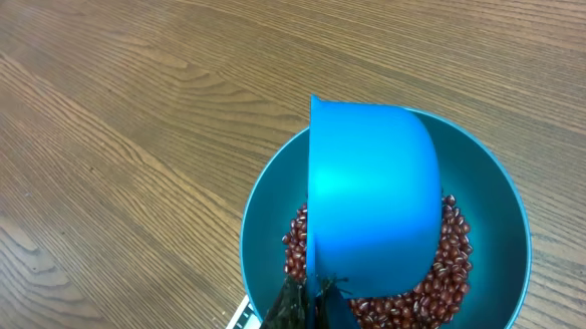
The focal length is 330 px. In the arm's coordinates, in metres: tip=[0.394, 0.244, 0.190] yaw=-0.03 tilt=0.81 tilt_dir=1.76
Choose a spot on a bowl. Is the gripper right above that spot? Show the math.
Bowl: pixel (474, 175)
Where the gripper would land: (362, 299)
Error right in the picture ≈ 0.077 m
Error up in the picture ≈ 0.075 m
Picture right, in the arm's axes = (cos(yaw), sin(yaw)) = (cos(-0.03), sin(-0.03)) = (1.000, -0.030)
Picture up, in the arm's axes = (-sin(yaw), cos(yaw)) = (0.030, 1.000)
Move = error right × picture right + error up × picture up = 0.077 × (1.000, -0.030) + 0.075 × (0.030, 1.000) = (0.079, 0.073) m
New position = tip + move = (0.394, 0.244) + (0.079, 0.073) = (0.473, 0.317) m
Distance to move = √(0.079² + 0.073²) = 0.108 m
Lined up (within 0.02 m)? 0.108 ≥ 0.02, so no
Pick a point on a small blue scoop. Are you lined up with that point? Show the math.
Small blue scoop: pixel (373, 176)
Where the gripper would land: (362, 299)
Error right in the picture ≈ 0.018 m
Error up in the picture ≈ 0.038 m
Picture right, in the arm's axes = (cos(yaw), sin(yaw)) = (cos(-0.03), sin(-0.03)) = (1.000, -0.030)
Picture up, in the arm's axes = (-sin(yaw), cos(yaw)) = (0.030, 1.000)
Move = error right × picture right + error up × picture up = 0.018 × (1.000, -0.030) + 0.038 × (0.030, 1.000) = (0.019, 0.037) m
New position = tip + move = (0.394, 0.244) + (0.019, 0.037) = (0.413, 0.281) m
Distance to move = √(0.019² + 0.037²) = 0.042 m
Lined up (within 0.02 m)? 0.042 ≥ 0.02, so no
